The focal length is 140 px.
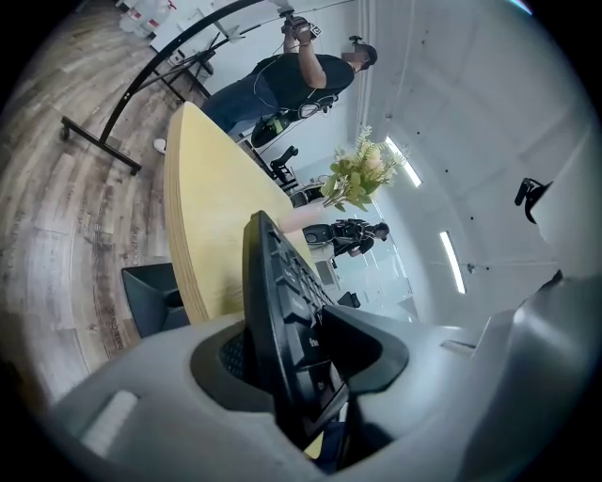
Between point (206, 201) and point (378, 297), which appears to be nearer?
point (206, 201)

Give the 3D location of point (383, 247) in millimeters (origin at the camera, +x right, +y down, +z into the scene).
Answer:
(2212, 195, 3497)

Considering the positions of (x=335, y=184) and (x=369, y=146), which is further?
(x=335, y=184)

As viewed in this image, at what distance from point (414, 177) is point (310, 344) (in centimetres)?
347.1

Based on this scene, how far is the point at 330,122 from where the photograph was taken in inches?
124.28

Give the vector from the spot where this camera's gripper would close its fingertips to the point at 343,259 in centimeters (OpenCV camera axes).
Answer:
(111.0, 45.5, 348.1)

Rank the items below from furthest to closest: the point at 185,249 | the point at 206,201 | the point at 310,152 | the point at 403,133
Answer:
the point at 310,152
the point at 403,133
the point at 206,201
the point at 185,249

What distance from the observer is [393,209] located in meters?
3.58

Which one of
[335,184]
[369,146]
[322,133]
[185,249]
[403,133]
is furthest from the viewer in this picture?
[322,133]

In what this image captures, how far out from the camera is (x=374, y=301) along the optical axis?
10.953ft

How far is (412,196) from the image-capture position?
10.028ft

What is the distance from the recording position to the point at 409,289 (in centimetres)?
326.1

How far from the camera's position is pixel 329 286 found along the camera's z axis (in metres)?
3.20

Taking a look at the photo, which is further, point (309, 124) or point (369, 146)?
point (309, 124)

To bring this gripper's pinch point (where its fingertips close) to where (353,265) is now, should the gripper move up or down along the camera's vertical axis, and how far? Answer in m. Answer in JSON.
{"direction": "down", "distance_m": 0.601}

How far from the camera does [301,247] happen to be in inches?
22.97

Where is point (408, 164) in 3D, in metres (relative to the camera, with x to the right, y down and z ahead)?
(2.177, -1.530, 2.261)

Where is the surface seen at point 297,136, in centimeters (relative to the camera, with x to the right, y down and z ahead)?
(-8.4, -279.1, 331.6)

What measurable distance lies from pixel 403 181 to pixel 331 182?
4.12 meters

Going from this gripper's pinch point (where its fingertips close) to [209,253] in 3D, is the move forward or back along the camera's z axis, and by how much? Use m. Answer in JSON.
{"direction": "forward", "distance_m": 0.029}

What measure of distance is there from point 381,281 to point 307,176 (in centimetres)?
379.4

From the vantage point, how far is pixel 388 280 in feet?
11.03

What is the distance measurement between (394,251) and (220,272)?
422.1 centimetres

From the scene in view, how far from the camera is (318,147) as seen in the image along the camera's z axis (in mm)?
3916

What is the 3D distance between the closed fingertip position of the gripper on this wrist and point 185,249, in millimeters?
126

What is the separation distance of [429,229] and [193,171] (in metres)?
4.36

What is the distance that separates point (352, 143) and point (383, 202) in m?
2.21
